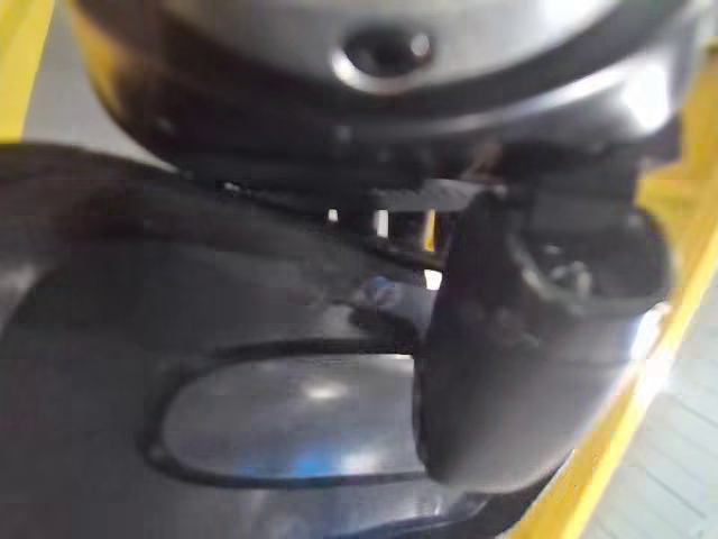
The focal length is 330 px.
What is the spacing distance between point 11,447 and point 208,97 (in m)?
0.078

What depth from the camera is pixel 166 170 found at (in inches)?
2.42

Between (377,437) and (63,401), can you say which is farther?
(377,437)

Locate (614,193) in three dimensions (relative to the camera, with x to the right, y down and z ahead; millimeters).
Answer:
(36, -14, 49)

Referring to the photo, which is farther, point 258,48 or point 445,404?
point 445,404

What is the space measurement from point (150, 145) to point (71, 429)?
0.061 meters

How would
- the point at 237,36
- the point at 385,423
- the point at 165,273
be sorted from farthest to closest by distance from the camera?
1. the point at 385,423
2. the point at 165,273
3. the point at 237,36

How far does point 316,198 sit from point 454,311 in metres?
0.037

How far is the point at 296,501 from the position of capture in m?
0.099

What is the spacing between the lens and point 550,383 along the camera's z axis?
0.054m

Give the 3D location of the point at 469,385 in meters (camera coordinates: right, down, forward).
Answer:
(0.018, 0.018, 0.062)

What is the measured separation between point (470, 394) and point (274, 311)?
0.142ft

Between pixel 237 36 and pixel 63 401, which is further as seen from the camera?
pixel 63 401

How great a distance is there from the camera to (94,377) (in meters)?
0.069

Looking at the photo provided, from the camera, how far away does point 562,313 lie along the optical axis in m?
0.046

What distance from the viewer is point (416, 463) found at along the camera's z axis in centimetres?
9.8

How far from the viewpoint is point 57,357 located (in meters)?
0.065

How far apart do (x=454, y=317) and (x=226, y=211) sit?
0.048 m

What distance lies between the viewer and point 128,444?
77 mm

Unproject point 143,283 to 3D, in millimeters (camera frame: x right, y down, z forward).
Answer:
(-45, -1, 65)

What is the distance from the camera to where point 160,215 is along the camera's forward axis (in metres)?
0.061

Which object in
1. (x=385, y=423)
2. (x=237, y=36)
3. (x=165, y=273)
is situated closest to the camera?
(x=237, y=36)

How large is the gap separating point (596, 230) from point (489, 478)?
0.056m
